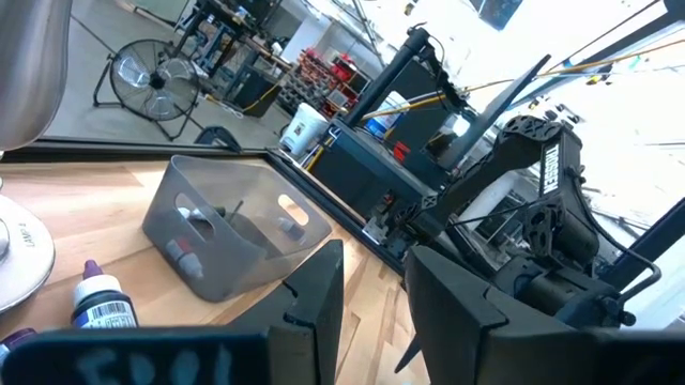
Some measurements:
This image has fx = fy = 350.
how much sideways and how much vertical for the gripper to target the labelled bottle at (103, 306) 16.1 cm left; 8.1 cm down
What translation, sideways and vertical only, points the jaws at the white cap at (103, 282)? 17.2 cm left; 7.7 cm down
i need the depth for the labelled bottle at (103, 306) 21.3 cm
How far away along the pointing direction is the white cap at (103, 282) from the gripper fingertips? 9.8 cm
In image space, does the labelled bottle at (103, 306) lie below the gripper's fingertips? yes
